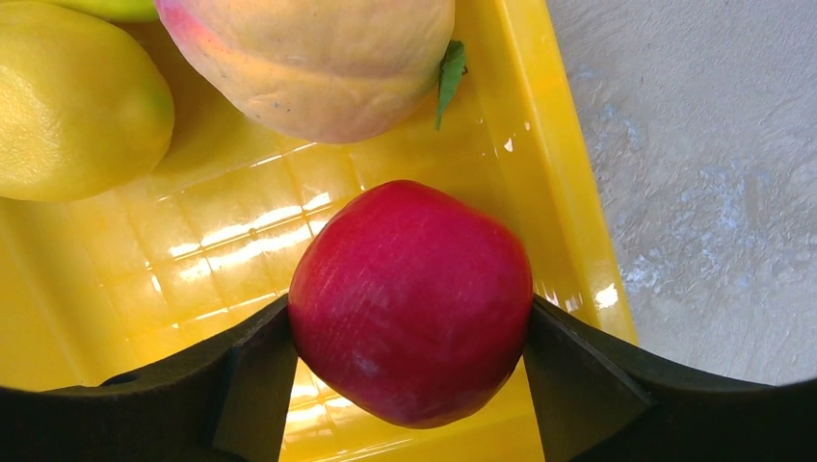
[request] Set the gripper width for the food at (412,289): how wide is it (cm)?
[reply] ~6.8cm
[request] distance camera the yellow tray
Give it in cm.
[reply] ~18.9cm
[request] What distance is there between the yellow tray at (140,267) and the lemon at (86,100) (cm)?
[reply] ~8.8cm
